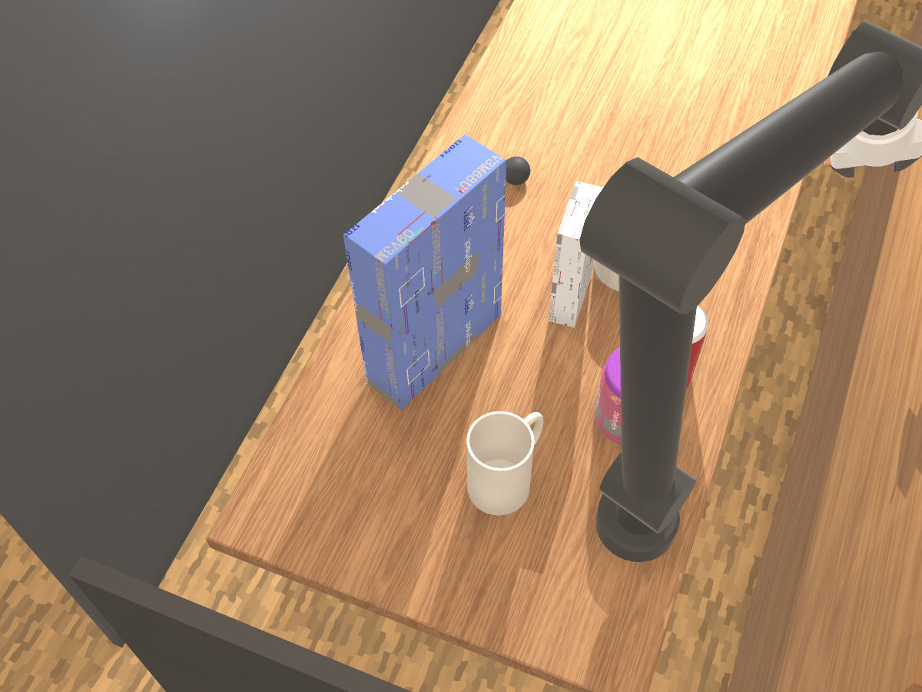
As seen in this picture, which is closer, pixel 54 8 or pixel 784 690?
pixel 54 8

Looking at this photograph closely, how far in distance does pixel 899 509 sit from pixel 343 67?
54.37 inches

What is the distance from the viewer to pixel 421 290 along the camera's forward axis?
1.161 meters

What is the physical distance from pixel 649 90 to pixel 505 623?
2.802 feet

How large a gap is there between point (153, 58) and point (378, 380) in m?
0.544

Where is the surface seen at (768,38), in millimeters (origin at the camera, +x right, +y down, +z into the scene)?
(480, -479, 1671)

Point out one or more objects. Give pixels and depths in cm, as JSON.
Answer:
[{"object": "ball", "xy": [517, 171], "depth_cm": 147.6}]

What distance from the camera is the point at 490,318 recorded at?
1.362 metres

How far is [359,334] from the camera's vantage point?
4.057ft

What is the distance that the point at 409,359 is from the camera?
4.069 feet

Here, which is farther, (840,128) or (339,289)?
(339,289)

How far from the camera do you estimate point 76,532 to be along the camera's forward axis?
162.9cm

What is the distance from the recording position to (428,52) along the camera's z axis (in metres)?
2.464

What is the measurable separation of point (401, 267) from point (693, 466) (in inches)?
17.07

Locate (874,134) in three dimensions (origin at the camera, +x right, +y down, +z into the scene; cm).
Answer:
(39.4, -20.1, 101.9)

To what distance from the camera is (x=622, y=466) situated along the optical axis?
3.496ft

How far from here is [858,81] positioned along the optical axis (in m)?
0.863

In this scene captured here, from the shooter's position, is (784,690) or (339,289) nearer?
(784,690)
